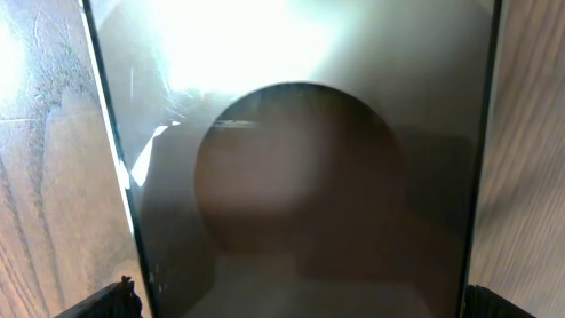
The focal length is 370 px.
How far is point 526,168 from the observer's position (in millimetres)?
267

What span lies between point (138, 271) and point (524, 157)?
28.5 centimetres

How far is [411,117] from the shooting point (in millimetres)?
226

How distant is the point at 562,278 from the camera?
339 mm

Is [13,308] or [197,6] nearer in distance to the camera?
[197,6]

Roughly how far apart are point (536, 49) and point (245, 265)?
0.766ft

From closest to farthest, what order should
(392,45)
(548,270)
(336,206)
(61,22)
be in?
(61,22), (392,45), (336,206), (548,270)

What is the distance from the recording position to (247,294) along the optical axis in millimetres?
255

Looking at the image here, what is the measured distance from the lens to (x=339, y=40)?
203 millimetres

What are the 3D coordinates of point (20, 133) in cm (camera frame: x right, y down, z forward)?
(-13.5, -1.3, 20.1)

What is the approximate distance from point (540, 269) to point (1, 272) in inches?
16.75

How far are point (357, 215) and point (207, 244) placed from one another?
99mm

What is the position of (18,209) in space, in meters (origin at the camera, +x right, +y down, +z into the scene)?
(-0.149, 0.029, 0.219)

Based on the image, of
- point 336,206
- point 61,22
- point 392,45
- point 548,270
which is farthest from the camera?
point 548,270

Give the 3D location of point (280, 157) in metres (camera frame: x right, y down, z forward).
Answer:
(-0.001, -0.001, 0.225)

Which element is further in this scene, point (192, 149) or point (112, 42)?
point (192, 149)

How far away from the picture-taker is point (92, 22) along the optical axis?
0.18 meters

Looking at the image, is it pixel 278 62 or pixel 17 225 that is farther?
pixel 17 225

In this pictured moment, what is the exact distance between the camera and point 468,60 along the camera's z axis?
218 mm

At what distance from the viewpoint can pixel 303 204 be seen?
0.774 ft

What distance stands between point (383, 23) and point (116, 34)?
0.14 meters

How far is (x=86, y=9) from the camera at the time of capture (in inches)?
7.12

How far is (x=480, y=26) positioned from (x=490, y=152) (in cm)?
9.0
